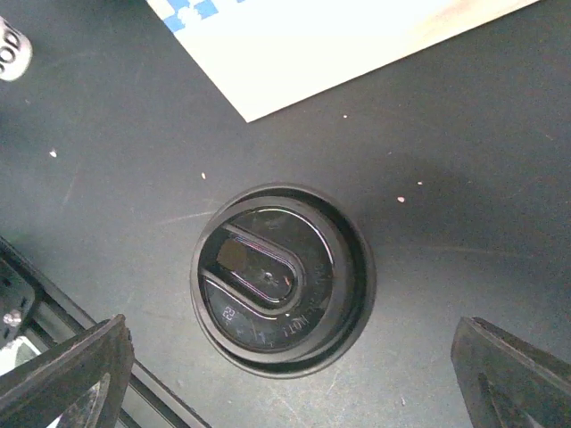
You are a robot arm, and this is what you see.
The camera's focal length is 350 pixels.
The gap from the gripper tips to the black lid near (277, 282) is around 0.054 m.
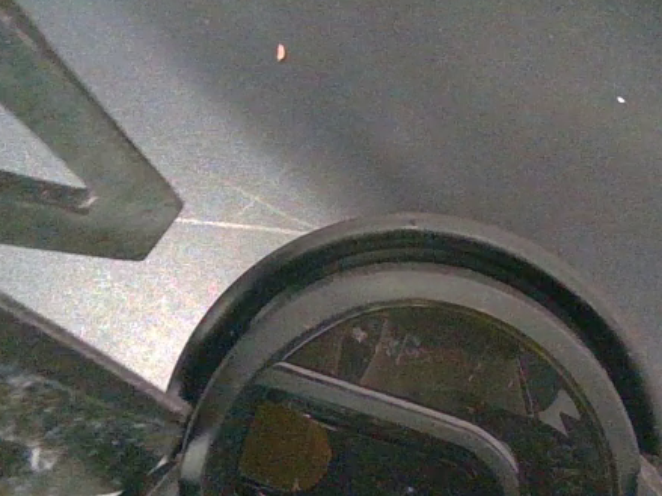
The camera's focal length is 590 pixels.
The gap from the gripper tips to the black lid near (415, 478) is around 0.007 m.
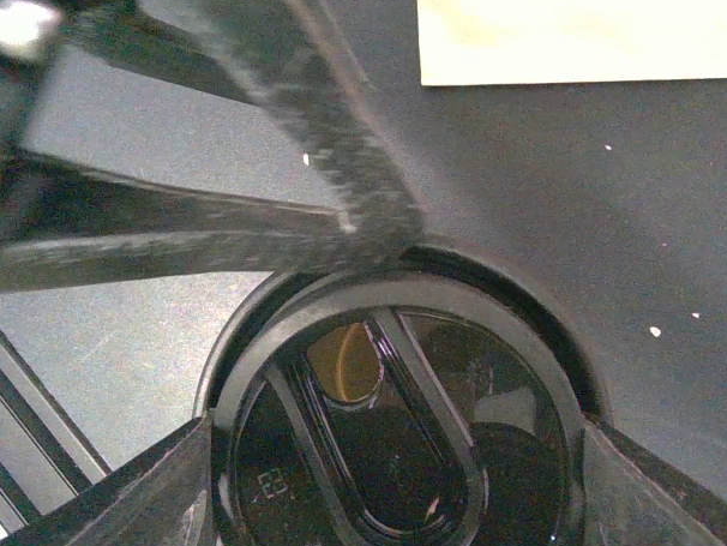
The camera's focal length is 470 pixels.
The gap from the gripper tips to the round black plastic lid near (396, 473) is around 0.008 m.
